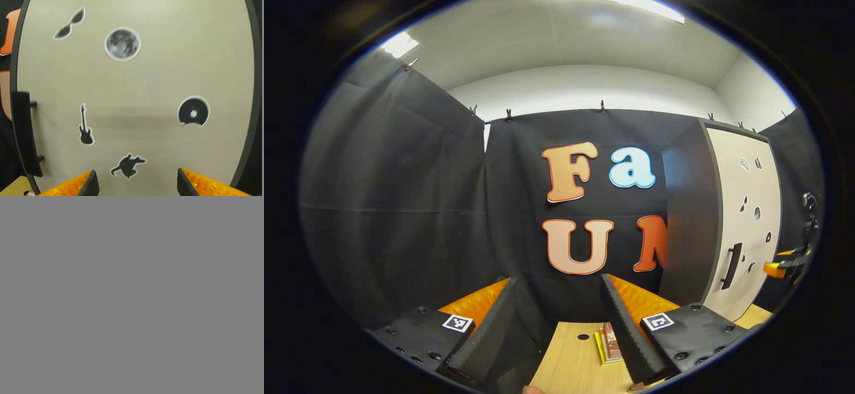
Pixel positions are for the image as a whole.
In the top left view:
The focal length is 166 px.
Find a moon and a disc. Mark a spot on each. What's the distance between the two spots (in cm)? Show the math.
Moon: pixel (122, 44), depth ≈ 21.8 cm
Disc: pixel (193, 111), depth ≈ 22.8 cm
Gap in the image plane ≈ 14.7 cm
Depth gap = 22.8 − 21.8 = 1.0 cm
Straight-line distance = √(gap in the image plane² + depth gap²) = √(14.7² + 1.0²) = 14.7 cm
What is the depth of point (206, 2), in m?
0.208
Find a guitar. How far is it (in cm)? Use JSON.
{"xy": [84, 126], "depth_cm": 23.1}
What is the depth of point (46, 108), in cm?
23.0
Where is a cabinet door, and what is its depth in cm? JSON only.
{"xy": [139, 92], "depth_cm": 22.5}
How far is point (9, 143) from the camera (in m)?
0.673
